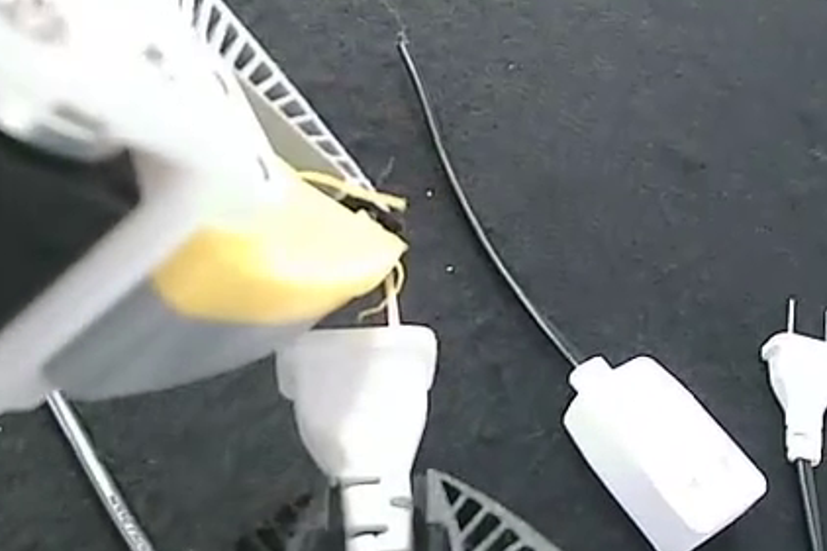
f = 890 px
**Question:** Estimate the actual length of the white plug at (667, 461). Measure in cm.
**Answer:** It's about 5 cm long.

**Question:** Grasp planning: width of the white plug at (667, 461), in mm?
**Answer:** Around 33 mm across.

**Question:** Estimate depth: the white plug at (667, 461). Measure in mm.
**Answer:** Maybe 227 mm.

